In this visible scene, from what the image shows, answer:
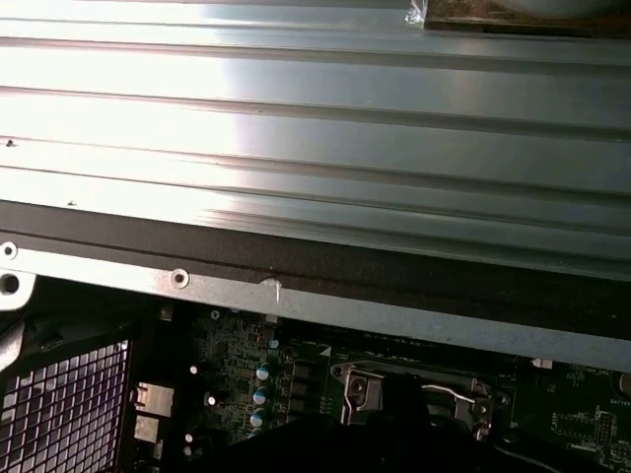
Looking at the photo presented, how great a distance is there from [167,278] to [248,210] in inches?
6.96

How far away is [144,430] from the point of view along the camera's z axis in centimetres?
22.3

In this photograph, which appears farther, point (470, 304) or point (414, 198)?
point (414, 198)

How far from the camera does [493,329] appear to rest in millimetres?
83

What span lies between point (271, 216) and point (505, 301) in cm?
19.9

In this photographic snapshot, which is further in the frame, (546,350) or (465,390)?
(465,390)

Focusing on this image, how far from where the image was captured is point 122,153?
0.938 feet

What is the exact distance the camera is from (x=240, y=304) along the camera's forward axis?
92 mm

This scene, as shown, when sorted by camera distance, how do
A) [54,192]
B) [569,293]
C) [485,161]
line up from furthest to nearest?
1. [54,192]
2. [485,161]
3. [569,293]

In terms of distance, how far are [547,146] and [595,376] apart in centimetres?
13.5

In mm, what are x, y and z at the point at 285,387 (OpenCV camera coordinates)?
(-17, 88, 238)

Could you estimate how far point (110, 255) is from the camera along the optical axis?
3.84 inches

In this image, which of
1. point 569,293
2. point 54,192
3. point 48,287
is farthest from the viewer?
point 54,192

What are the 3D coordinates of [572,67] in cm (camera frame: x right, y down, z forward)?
(15.6, -10.6, 23.3)

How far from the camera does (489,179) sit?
0.241 m

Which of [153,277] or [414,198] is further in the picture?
[414,198]

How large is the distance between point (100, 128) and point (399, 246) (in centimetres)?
23.5

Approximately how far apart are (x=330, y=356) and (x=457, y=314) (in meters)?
0.161

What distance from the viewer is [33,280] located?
104 millimetres

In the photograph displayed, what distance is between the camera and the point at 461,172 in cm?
24.4

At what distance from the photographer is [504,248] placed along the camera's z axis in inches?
9.42

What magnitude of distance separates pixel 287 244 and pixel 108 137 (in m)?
0.259

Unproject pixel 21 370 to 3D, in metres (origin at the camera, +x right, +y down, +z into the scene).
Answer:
(-0.112, 0.048, 0.148)
